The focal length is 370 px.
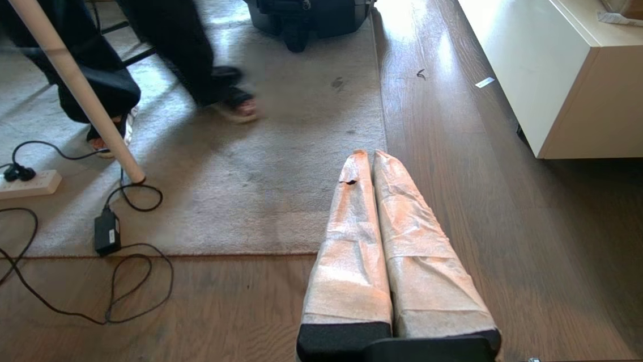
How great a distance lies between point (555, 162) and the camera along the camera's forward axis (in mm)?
1049

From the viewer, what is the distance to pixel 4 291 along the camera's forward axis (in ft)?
2.923

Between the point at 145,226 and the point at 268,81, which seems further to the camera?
the point at 268,81

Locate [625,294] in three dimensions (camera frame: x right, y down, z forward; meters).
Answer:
(0.665, 0.248, 0.770)

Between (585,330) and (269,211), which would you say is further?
(269,211)

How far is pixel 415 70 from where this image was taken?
1421 millimetres

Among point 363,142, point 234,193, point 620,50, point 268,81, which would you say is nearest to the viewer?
point 620,50

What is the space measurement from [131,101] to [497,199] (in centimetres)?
114.9

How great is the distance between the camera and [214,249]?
3.023 ft

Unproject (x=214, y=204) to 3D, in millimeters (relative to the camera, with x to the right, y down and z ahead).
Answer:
(-289, 65, 1018)

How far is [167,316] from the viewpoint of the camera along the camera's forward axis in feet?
2.679

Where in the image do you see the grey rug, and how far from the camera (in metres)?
[258, 188], 1.049 metres

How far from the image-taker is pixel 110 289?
0.872 metres

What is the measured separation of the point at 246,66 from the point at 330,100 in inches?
16.05

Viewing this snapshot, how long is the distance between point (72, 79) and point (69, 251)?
1.400 feet

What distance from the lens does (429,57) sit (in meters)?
1.482

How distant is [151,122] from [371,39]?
95.3cm

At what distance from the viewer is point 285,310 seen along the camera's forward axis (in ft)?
2.649
